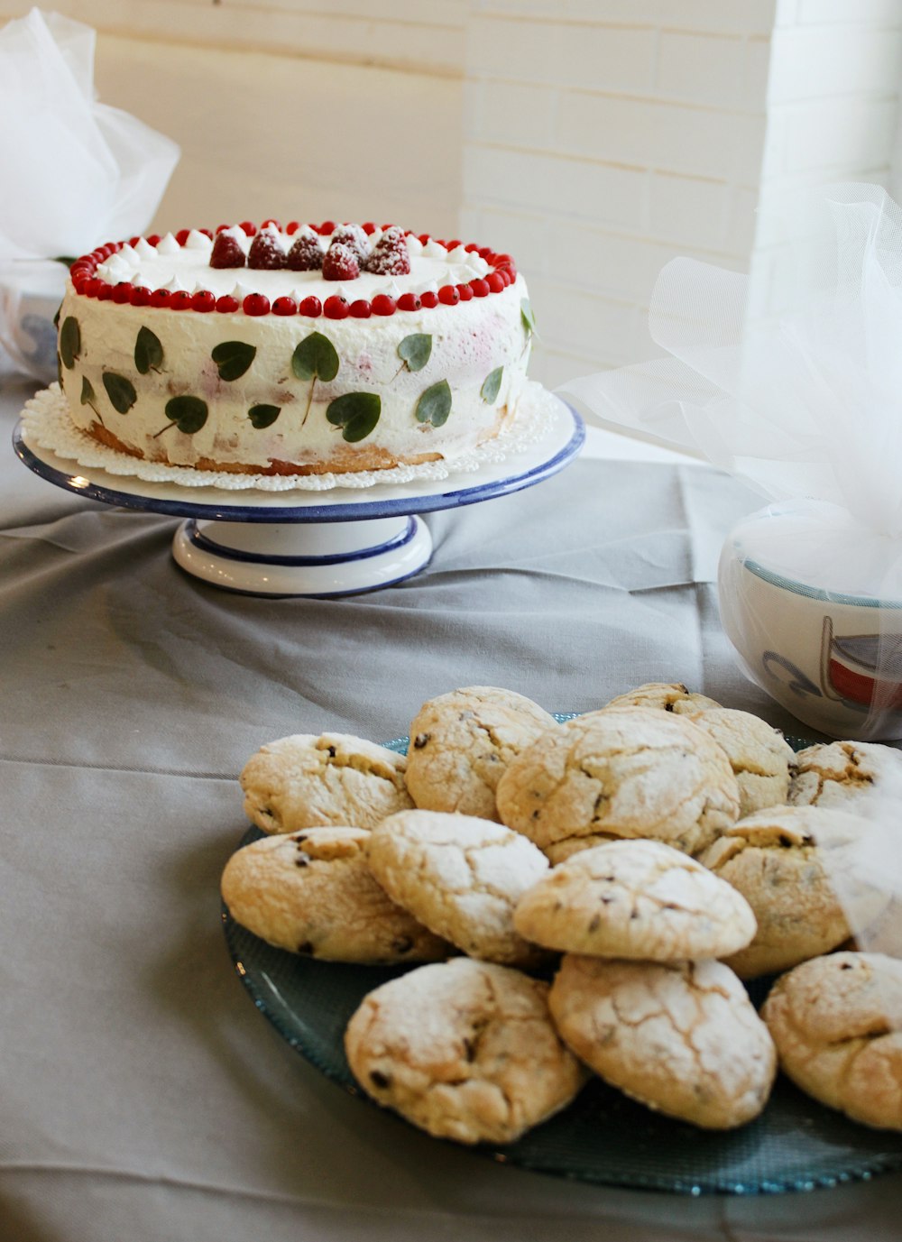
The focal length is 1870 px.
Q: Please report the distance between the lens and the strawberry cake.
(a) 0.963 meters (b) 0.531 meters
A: (a) 0.963 meters
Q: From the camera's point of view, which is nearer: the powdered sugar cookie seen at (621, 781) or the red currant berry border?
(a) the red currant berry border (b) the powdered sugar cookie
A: (b) the powdered sugar cookie
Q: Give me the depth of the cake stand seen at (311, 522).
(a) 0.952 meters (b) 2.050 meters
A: (a) 0.952 meters
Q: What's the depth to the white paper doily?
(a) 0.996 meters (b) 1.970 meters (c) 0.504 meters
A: (a) 0.996 meters
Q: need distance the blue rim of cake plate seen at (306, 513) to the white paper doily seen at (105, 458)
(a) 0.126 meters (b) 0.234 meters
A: (a) 0.126 meters
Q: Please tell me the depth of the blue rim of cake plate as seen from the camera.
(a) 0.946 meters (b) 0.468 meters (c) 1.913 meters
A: (a) 0.946 meters
